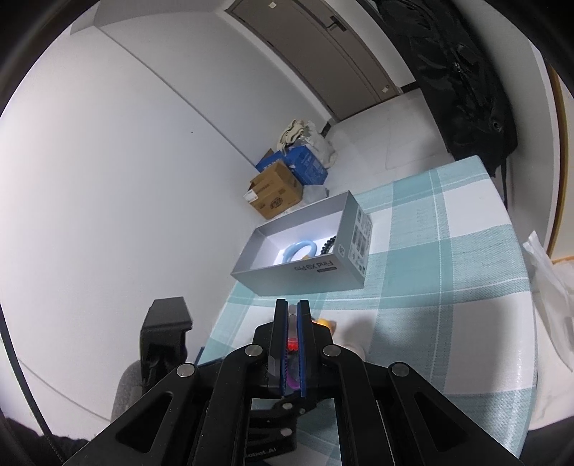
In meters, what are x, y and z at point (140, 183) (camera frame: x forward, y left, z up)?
(0.863, 0.748, 0.321)

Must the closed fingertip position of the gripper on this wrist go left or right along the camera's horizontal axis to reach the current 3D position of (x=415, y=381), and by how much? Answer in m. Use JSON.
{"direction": "right", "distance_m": 0.040}

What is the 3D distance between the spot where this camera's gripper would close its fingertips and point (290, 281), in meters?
0.134

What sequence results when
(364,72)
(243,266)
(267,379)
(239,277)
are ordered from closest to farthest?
1. (267,379)
2. (239,277)
3. (243,266)
4. (364,72)

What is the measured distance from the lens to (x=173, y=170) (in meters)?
0.997

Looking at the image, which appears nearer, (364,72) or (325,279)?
(325,279)

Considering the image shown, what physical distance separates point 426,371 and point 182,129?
55.84 inches

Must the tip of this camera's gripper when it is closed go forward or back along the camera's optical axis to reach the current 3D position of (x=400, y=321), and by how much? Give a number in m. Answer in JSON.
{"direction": "forward", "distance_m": 0.041}

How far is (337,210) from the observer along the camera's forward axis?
0.276 meters

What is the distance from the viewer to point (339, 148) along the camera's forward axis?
167.7 centimetres

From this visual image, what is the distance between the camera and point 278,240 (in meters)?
0.370

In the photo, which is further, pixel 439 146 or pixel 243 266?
pixel 439 146

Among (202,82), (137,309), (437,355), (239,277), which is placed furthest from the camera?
(202,82)

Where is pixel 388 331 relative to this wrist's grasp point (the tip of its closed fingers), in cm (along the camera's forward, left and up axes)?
(4.3, -8.3, -3.7)

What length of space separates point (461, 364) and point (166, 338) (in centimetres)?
19.2

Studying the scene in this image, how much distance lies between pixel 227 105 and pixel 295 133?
1.792 ft

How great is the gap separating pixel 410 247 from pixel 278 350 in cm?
19.1

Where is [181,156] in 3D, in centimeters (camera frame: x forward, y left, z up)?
(103.2, 61.5, 51.1)

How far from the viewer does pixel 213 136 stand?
1.190m

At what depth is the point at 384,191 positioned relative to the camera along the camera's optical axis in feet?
0.994

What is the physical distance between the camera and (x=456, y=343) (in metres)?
0.122

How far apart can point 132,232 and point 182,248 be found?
0.273 m

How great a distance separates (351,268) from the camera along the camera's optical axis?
0.212 meters

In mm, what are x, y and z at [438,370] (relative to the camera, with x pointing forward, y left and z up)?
(119, -108, -90)

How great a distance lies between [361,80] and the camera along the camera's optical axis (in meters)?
1.704

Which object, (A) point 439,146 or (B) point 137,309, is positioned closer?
(B) point 137,309

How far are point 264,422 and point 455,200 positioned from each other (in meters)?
0.281
